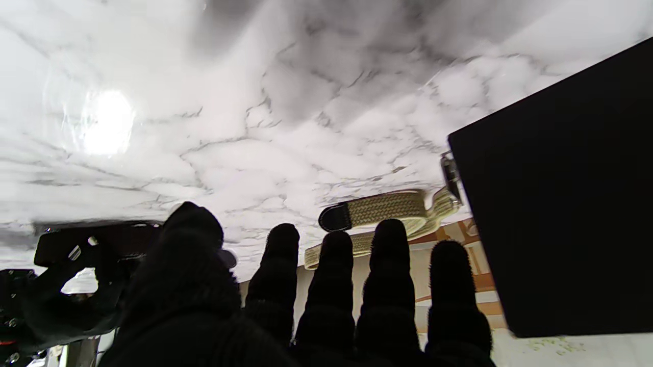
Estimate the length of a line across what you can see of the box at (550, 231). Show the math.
Real span: about 15.1 cm
Opposite edges: (550, 86), (550, 336)
Apparent span = 336 - 86 = 250 px
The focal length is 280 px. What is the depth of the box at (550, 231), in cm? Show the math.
Distance = focal length * real span / apparent span = 280 * 15.1 / 250 = 16.9 cm
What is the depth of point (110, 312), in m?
0.304
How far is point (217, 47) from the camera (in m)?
0.126
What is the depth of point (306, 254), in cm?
56.1
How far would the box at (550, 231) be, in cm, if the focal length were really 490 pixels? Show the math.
Distance = focal length * real span / apparent span = 490 * 15.1 / 250 = 29.6 cm
